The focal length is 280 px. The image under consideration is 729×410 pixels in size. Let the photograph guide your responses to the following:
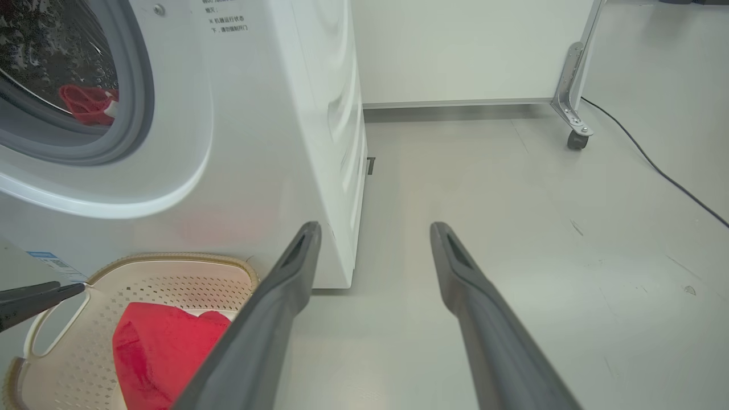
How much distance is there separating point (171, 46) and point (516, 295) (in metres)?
0.566

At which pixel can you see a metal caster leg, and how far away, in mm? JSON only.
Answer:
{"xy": [574, 138], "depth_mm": 725}

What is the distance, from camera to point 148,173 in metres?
0.338

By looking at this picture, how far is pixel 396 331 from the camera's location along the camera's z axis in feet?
1.496

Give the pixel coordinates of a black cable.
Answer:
[654, 165]

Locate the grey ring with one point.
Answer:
(134, 108)

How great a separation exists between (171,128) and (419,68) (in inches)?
26.77

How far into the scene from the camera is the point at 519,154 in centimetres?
76.0

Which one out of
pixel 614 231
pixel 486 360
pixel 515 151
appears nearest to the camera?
pixel 486 360

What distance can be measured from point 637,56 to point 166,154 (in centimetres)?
183.9

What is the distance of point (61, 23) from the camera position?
425mm

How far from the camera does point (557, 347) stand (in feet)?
1.356

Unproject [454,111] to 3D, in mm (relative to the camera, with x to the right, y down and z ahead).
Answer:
(309, -387, 950)

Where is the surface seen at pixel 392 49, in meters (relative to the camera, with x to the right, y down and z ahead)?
(0.078, -0.467, 0.737)

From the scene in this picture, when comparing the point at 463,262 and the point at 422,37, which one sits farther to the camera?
the point at 422,37

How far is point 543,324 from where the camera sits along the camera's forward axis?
1.445 feet

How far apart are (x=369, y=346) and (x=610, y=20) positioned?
94.67 inches

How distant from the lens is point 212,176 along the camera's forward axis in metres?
0.315

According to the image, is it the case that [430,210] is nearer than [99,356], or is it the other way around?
[99,356]

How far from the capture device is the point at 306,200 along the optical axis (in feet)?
1.108
